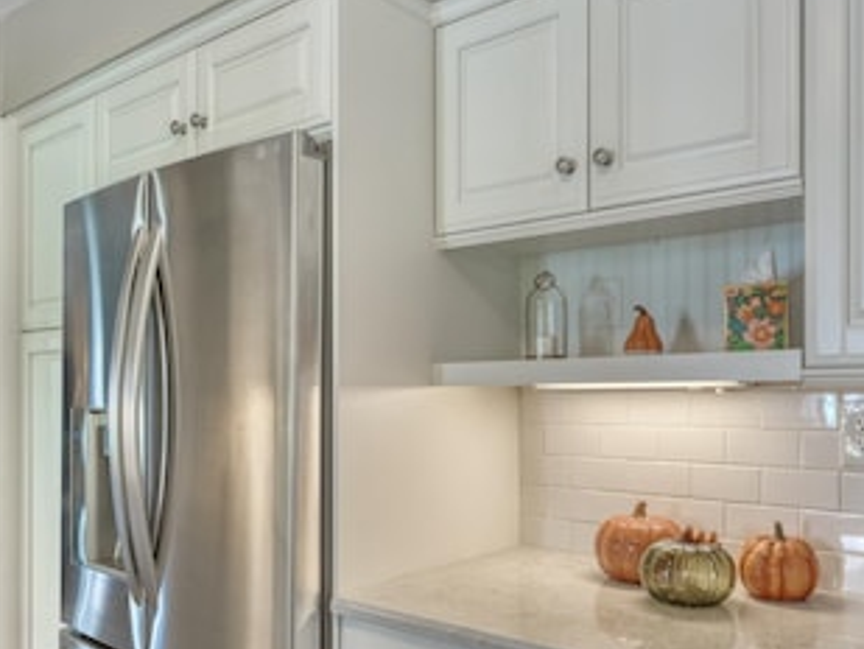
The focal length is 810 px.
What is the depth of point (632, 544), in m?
1.690
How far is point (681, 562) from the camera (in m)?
1.507
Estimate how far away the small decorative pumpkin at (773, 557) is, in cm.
153.2
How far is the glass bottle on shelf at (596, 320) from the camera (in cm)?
191.6
